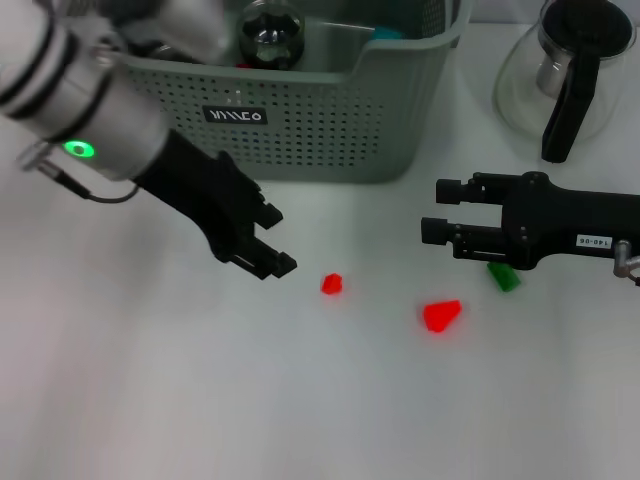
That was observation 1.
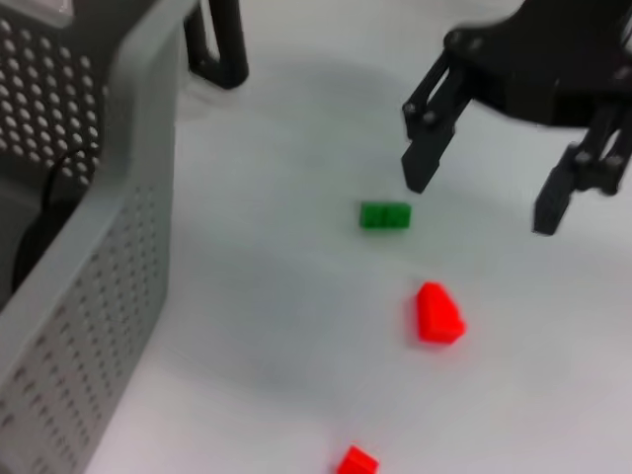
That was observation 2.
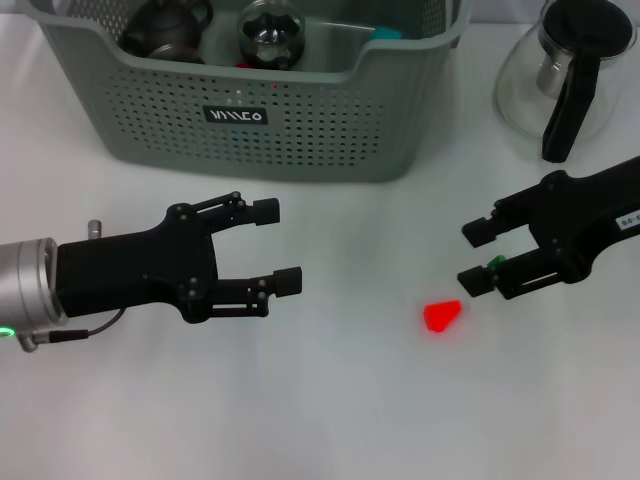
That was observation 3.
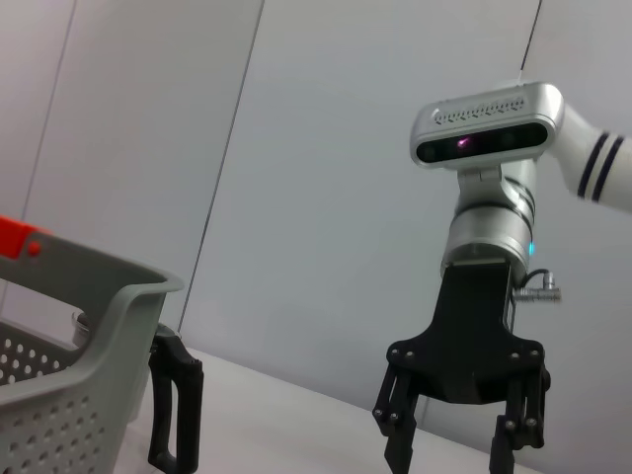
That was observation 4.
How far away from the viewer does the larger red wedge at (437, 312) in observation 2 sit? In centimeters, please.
34

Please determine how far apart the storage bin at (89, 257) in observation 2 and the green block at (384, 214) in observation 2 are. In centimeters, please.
24

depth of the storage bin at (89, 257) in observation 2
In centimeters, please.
16

